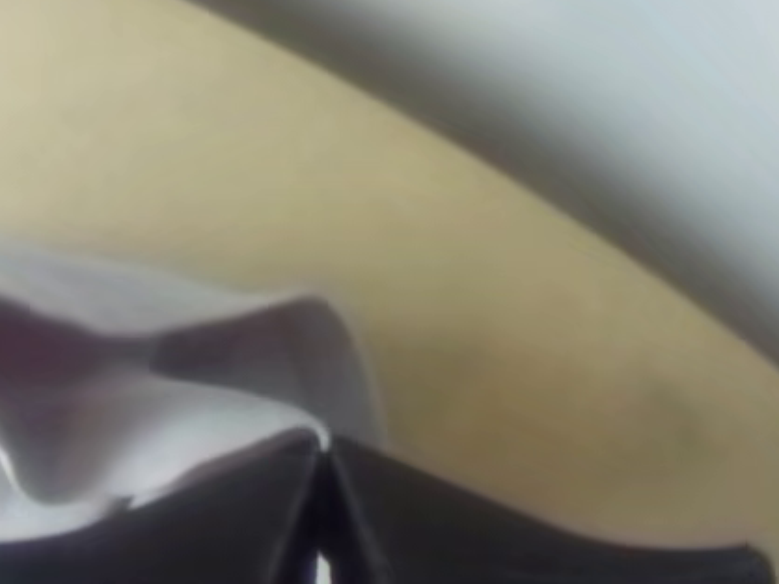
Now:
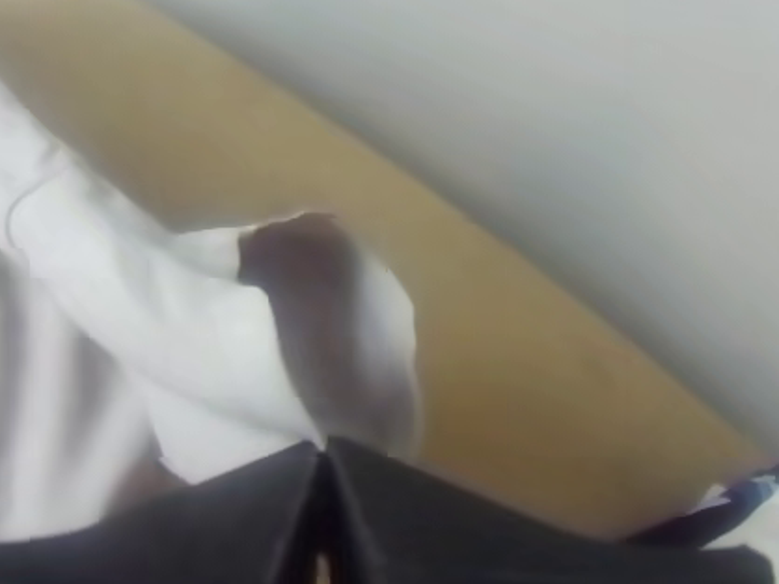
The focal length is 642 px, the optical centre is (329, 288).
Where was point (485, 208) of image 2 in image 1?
[480, 70]
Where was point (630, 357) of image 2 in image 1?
[736, 372]
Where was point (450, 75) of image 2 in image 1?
out of view
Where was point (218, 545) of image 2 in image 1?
on the gripper
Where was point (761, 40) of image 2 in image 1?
out of view
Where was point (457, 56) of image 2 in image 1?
out of view
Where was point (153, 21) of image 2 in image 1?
out of view
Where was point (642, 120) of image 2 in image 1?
out of view
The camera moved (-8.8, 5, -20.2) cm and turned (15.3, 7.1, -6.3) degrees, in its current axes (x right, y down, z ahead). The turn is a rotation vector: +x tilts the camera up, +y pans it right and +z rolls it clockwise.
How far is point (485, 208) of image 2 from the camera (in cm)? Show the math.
Match in image 1: (480, 70)
Lens distortion: too large to triangulate
Depth ≈ 52.3 cm
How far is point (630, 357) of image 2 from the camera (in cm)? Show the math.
Match in image 1: (736, 372)
Lens distortion: too large to triangulate
Depth ≈ 39.3 cm
